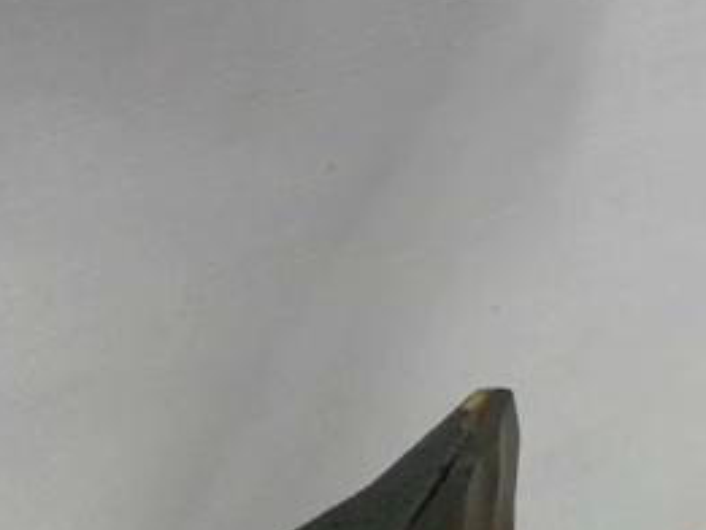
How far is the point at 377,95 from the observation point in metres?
0.218

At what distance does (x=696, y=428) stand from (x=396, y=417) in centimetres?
8.0

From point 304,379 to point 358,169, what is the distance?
4.5cm

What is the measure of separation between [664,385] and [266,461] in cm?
9.3

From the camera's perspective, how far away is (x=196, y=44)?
206 mm

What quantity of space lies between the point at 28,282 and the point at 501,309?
0.089 m

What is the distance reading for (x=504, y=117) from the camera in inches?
8.95

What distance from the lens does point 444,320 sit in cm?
24.4

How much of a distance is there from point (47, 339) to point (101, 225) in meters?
0.023

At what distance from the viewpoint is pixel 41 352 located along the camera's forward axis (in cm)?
22.2

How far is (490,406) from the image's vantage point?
138 mm

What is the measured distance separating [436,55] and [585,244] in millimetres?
55

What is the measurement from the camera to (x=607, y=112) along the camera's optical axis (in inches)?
9.19

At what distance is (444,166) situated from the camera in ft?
0.749

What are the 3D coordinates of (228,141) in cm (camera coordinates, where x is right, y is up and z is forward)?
(-2.0, 2.1, 21.4)

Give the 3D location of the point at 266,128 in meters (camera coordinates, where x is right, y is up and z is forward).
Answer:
(-0.014, 0.024, 0.215)

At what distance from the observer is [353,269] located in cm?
23.2

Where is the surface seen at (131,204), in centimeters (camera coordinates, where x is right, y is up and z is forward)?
(-3.5, 1.0, 21.4)
